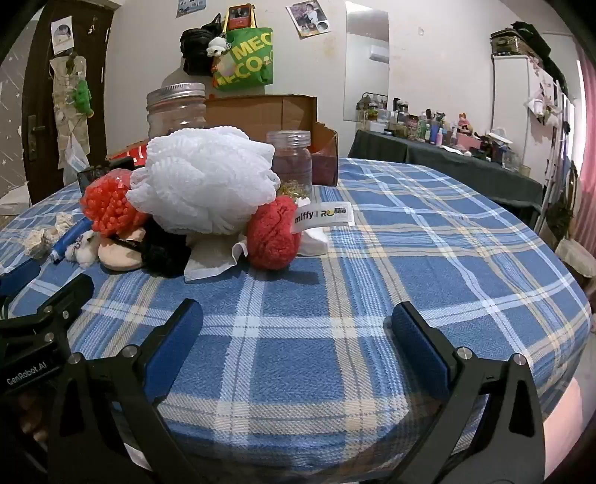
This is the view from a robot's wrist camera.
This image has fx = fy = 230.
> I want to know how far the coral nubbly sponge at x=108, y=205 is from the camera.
5.1 inches.
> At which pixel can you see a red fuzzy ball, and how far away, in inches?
x=274, y=238, 4.9 inches
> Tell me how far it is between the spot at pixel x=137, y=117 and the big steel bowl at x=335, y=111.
This image doesn't seem to have a big steel bowl in it.
